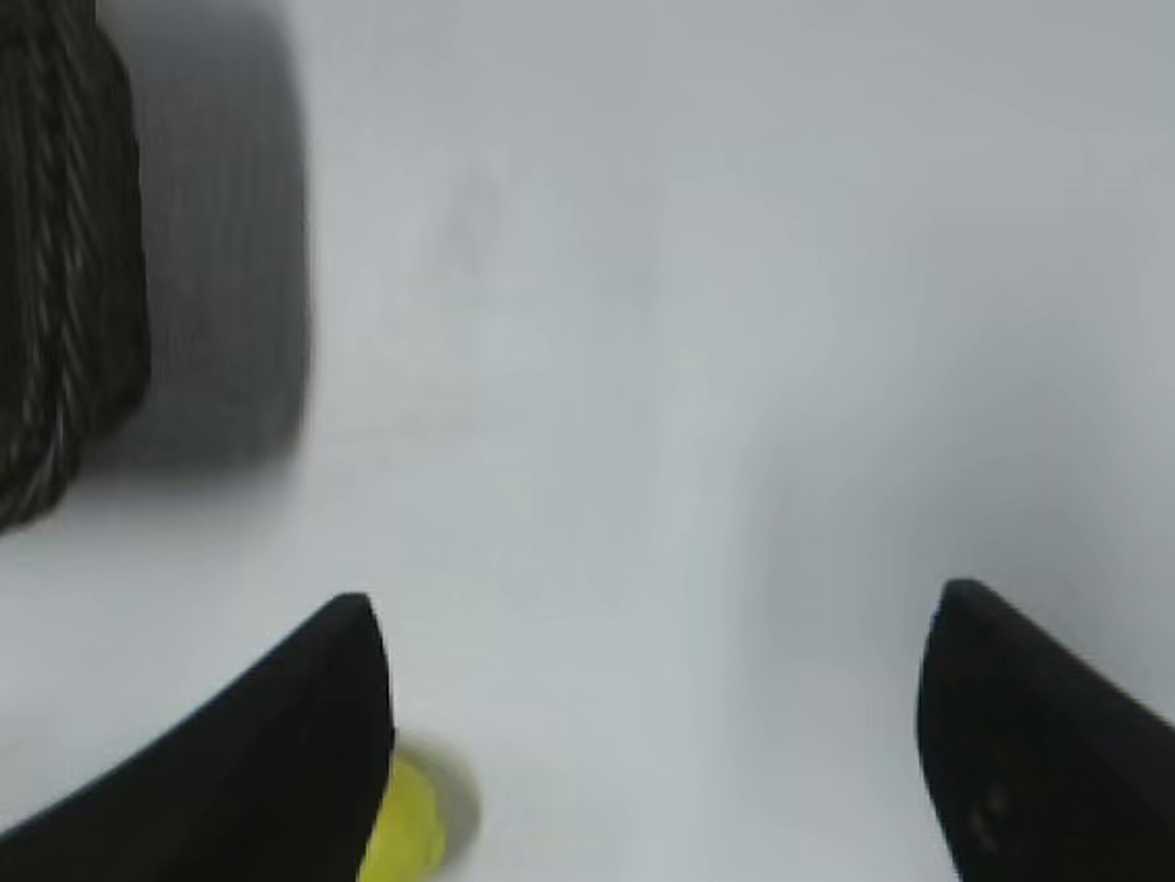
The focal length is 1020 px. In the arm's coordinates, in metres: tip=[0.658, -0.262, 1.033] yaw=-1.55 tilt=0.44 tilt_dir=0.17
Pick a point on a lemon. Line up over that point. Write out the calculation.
Lemon: at (408, 841)
Going straight down, the gripper lands at: (695, 538)
Gap right in the image ≈ -0.095 m
Gap up in the image ≈ -0.099 m
Image right, in the arm's axes = (cos(yaw), sin(yaw)) = (cos(-1.55), sin(-1.55)) = (0.021, -1.000)
Image up, in the arm's axes = (-sin(yaw), cos(yaw)) = (1.000, 0.021)
Move = gap right × image right + gap up × image up = -0.095 × (0.021, -1.000) + (-0.099) × (1.000, 0.021) = (-0.101, 0.093) m
New position = tip + move = (0.658, -0.262) + (-0.101, 0.093) = (0.557, -0.169) m
Length of the move = √((-0.101)² + 0.093²) = 0.137 m
Lined up already (within 0.02 m)? 0.137 ≥ 0.02, so no
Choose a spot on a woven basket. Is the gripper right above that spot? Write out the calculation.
Woven basket: at (71, 223)
Going straight down, the gripper lands at: (695, 538)
Gap right in the image ≈ -0.178 m
Gap up in the image ≈ 0.097 m
Image right, in the arm's axes = (cos(yaw), sin(yaw)) = (cos(-1.55), sin(-1.55)) = (0.021, -1.000)
Image up, in the arm's axes = (-sin(yaw), cos(yaw)) = (1.000, 0.021)
Move = gap right × image right + gap up × image up = -0.178 × (0.021, -1.000) + 0.097 × (1.000, 0.021) = (0.093, 0.180) m
New position = tip + move = (0.658, -0.262) + (0.093, 0.180) = (0.751, -0.082) m
Length of the move = √(0.093² + 0.180²) = 0.203 m
Lined up (within 0.02 m)? 0.203 ≥ 0.02, so no
